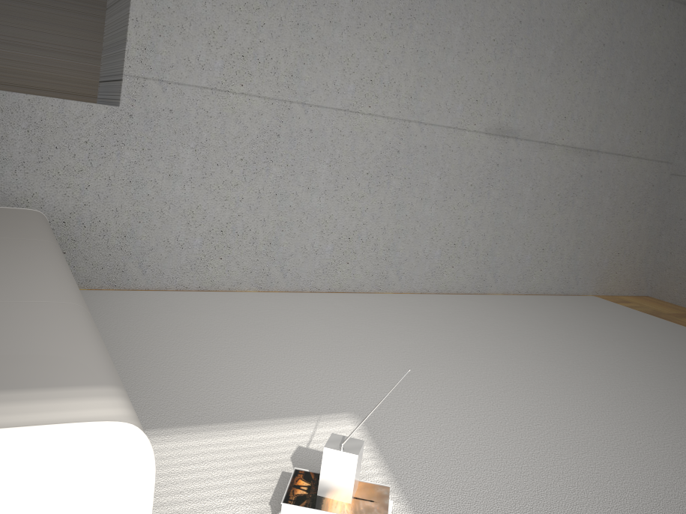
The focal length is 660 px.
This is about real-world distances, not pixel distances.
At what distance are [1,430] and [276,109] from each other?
10.4 ft

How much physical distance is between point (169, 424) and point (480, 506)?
1.01 metres

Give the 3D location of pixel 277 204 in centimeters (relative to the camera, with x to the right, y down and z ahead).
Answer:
(-40, -33, 408)

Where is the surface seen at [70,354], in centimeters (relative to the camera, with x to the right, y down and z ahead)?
(-53, 19, 130)

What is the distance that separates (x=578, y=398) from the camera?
9.95 feet

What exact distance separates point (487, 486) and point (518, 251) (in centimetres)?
320

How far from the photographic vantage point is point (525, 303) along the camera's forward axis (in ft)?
16.0

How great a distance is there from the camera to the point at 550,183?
5118 millimetres

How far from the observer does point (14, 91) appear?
6.83m

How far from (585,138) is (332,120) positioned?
2.25 metres

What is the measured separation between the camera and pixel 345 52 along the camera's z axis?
4065 mm

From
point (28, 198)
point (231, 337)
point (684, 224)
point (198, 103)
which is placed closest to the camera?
point (231, 337)

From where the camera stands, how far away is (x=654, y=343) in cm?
425

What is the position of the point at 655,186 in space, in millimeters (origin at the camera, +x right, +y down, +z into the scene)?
(2692, -612, 5699)

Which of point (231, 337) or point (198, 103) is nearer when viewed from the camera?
point (231, 337)

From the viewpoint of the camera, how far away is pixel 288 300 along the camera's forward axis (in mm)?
4033

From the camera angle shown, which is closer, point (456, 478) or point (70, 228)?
point (456, 478)

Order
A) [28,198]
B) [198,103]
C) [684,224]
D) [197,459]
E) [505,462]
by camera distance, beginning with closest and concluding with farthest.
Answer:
[197,459], [505,462], [28,198], [198,103], [684,224]

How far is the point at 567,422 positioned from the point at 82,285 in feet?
8.35

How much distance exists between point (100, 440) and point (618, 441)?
2.17 meters

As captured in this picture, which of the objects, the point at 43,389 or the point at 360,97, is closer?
the point at 43,389

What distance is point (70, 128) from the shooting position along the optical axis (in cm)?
342

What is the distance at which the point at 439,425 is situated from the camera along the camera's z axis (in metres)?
2.53
